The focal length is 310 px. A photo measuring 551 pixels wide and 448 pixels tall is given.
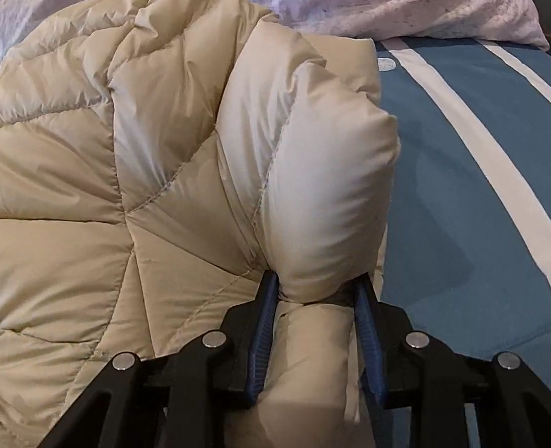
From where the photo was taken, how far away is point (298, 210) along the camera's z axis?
83 millimetres

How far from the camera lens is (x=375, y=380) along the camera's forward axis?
0.07 metres

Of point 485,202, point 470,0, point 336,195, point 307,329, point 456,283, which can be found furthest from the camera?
point 470,0

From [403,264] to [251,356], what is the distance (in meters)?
0.09

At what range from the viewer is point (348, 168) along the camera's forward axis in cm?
6.9

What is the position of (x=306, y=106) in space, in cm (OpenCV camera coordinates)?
(0.7, -2.9, 7.1)

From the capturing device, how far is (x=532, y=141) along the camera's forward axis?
0.518ft

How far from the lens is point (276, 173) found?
3.39 inches

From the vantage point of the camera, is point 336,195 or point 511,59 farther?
point 511,59

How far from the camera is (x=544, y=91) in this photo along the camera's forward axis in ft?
0.62

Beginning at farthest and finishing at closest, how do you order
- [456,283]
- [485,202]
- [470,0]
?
[470,0] > [485,202] > [456,283]

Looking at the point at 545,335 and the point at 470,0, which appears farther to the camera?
the point at 470,0

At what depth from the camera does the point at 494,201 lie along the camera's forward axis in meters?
0.14

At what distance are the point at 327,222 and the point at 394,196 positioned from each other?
0.09 metres

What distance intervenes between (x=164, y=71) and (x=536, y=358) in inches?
7.49

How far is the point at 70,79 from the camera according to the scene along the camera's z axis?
0.09m

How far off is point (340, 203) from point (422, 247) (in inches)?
3.32

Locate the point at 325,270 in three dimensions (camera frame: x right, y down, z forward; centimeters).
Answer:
(1.5, 1.4, 9.3)

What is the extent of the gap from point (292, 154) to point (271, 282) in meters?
0.05

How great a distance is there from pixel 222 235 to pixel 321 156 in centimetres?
5.2

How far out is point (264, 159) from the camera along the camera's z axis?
0.293ft

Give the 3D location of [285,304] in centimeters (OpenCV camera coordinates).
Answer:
(0.3, 2.8, 10.5)

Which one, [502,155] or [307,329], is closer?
[307,329]
